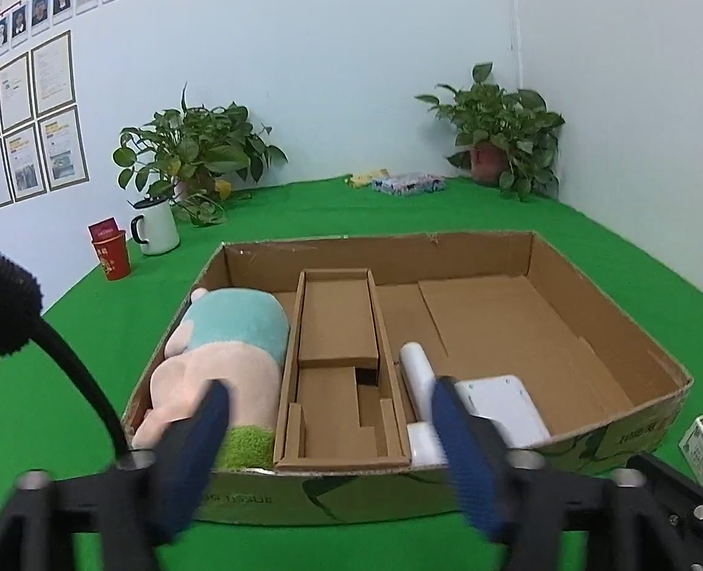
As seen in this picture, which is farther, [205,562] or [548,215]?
[548,215]

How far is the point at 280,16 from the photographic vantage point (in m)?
1.00

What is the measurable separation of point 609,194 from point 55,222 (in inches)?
77.19

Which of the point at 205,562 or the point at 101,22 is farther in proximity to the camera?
the point at 101,22

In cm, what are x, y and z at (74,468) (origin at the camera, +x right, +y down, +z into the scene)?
(-24.8, 16.7, 24.5)

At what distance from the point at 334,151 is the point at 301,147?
0.372 feet

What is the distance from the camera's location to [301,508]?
20.9 cm

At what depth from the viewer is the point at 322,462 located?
197mm

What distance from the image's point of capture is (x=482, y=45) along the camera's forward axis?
107.6 centimetres

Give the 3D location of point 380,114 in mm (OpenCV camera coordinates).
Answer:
(103, -574, 1183)

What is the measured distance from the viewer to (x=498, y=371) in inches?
14.12

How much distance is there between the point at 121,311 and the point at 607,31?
118.2 cm

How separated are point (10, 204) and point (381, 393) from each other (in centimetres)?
184.4

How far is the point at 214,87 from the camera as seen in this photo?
3.590 feet

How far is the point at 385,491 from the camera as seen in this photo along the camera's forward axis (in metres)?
0.20

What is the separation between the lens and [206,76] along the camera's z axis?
3.526 feet

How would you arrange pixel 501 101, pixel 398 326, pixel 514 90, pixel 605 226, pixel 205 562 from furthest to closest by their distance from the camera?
pixel 514 90, pixel 501 101, pixel 605 226, pixel 398 326, pixel 205 562
